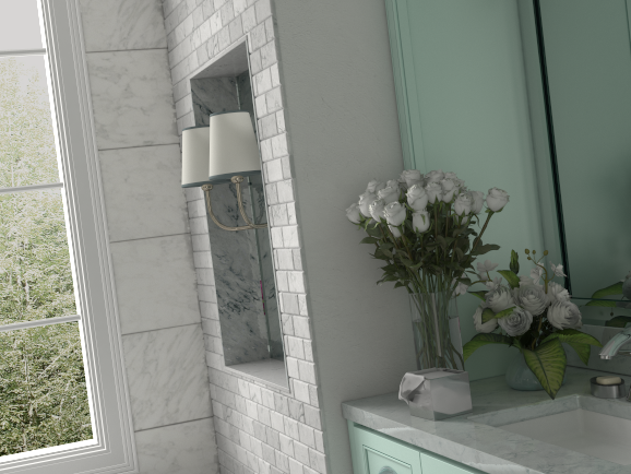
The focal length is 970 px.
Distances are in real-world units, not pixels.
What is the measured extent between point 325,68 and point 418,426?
1069 mm

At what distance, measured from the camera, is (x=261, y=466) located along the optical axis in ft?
11.1

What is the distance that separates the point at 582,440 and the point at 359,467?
63 centimetres

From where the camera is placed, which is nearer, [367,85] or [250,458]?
[367,85]

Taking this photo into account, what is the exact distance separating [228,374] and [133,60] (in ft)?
4.24

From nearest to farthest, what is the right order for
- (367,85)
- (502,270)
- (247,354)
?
(502,270), (367,85), (247,354)

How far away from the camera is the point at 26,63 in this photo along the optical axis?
8.60 meters

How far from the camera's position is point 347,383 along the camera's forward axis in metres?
2.82

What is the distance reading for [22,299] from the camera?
853 centimetres

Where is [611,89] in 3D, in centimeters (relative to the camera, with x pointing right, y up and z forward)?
(81, 40, 267)

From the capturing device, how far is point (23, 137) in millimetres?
8568

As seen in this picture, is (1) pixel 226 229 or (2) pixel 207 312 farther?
(2) pixel 207 312

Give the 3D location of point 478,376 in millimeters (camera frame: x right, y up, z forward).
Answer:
(490, -419, 2918)

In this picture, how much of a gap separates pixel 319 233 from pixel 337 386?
0.45 meters

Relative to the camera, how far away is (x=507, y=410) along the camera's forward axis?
2.49 m

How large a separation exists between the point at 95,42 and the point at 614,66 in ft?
6.67

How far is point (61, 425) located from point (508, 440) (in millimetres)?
7126

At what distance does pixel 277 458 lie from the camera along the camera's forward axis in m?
3.20

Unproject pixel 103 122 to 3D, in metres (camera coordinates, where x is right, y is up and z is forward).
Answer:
(-0.83, 0.45, 3.77)

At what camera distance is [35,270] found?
28.2ft

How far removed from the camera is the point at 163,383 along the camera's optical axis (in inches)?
151

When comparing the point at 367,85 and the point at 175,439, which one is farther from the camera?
the point at 175,439

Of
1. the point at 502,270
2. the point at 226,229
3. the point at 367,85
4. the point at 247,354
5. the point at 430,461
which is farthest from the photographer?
the point at 247,354
